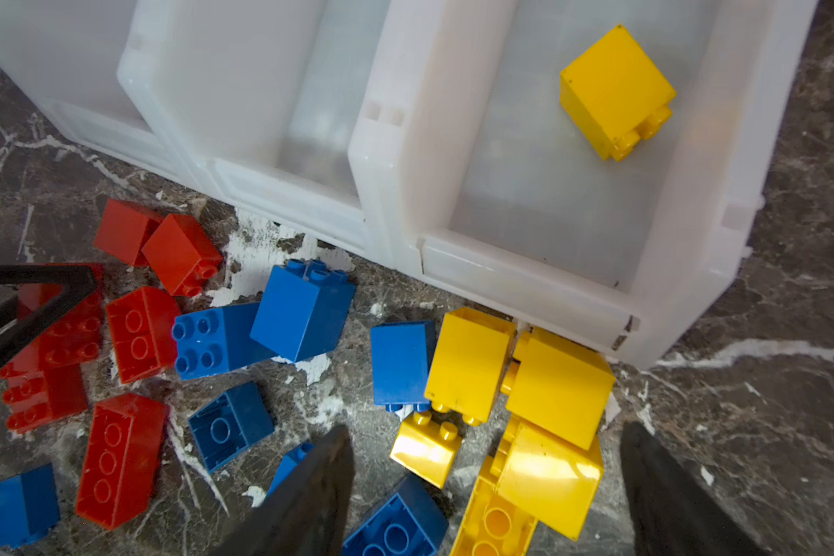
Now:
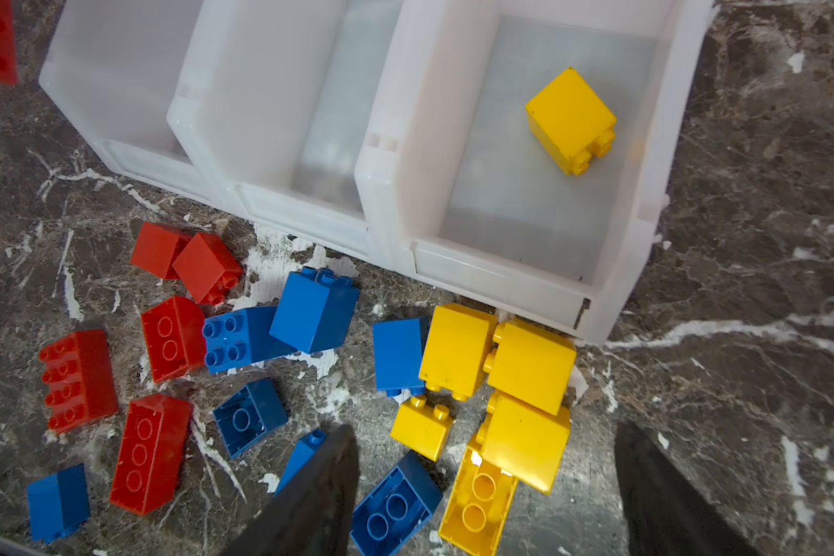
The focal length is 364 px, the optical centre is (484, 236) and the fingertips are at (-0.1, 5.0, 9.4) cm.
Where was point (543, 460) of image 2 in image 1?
[571, 501]
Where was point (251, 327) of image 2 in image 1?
[228, 329]
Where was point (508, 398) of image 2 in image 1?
[531, 427]
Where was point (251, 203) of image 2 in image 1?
[227, 183]
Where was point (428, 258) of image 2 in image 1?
[437, 257]
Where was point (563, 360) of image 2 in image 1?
[598, 387]
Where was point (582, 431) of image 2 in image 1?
[612, 460]
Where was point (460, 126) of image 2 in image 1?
[478, 97]
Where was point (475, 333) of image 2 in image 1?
[492, 348]
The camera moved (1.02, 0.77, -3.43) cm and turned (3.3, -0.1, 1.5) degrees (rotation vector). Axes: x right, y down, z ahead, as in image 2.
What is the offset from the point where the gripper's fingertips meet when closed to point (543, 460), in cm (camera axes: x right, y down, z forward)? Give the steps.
Match in image 1: (571, 501)
Lens distortion: small
Corrected for the turn = (571, 501) rotated by (-3.3, 0.1, -1.5) degrees = (583, 532)
Parallax in y = 532 - 460 = 72 px
Pixels from centre = 532 - 236 = 296 px
Depth = (focal length * move down - pixels from centre * move ahead) / parallax = (364 * 0.77 - 296 * (-3.43)) / 72 = (280.28 - (-1015.28)) / 72 = 1295.56 / 72 = 18.0 cm
Right of the camera ~ 3.0 cm
Down from the camera ~ 10.3 cm
Offset = (right, down, depth) - fingertips = (3.0, 10.3, 18.0) - (-0.1, 5.0, 9.4) = (3.1, 5.3, 8.6) cm
Is that point where the fingertips would close? no
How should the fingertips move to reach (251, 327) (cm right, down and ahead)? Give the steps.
Match in image 1: (228, 329)
Lens distortion: small
Corrected for the turn = (228, 329) rotated by (-3.3, 0.1, -1.5) degrees = (227, 358)
Parallax in y = 358 - 327 = 31 px
Pixels from centre = 358 - 236 = 122 px
Depth = (focal length * move down - pixels from centre * move ahead) / parallax = (364 * 0.77 - 122 * (-3.43)) / 31 = (280.28 - (-418.46)) / 31 = 698.74 / 31 = 22.5 cm
Right of the camera ~ -14.5 cm
Down from the camera ~ 5.3 cm
Offset = (right, down, depth) - fingertips = (-14.5, 5.3, 22.5) - (-0.1, 5.0, 9.4) = (-14.4, 0.3, 13.1) cm
Is that point where the fingertips would close? no
